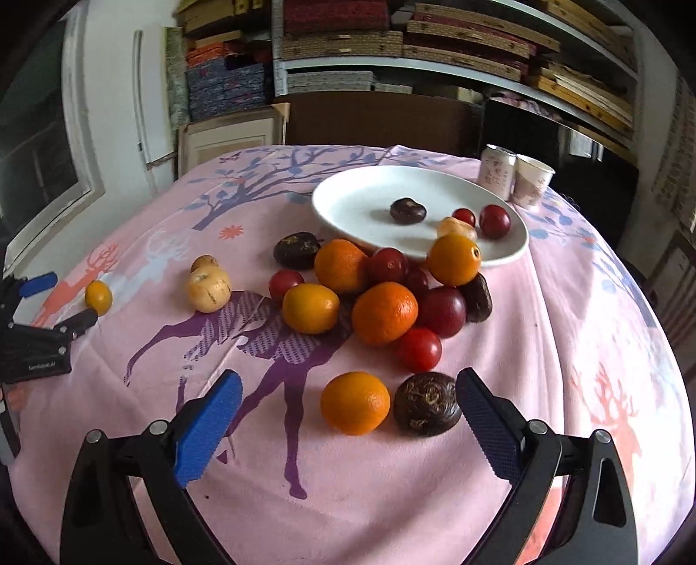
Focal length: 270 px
closest to lens, point (355, 415) or point (350, 367) - Point (355, 415)
estimated depth of point (209, 129) - 102.8 centimetres
true distance point (209, 129) to point (408, 73) - 101.0 centimetres
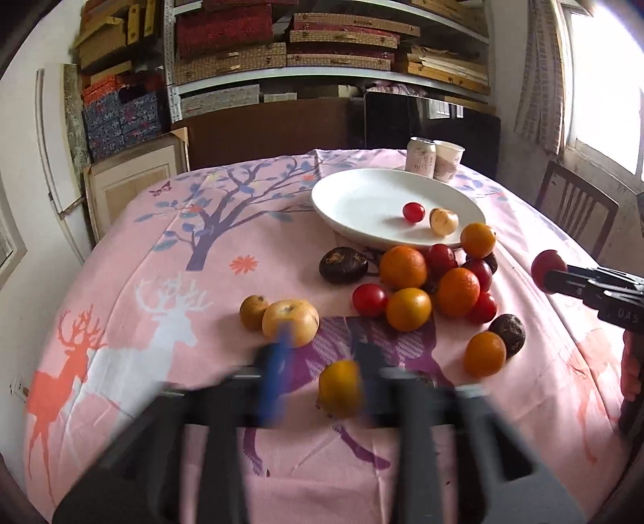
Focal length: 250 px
closest to lens, point (472, 370) or point (294, 219) - Point (472, 370)
estimated depth of point (372, 109) - 97.7 centimetres
true distance point (294, 219) to point (342, 257) - 13.1 centimetres
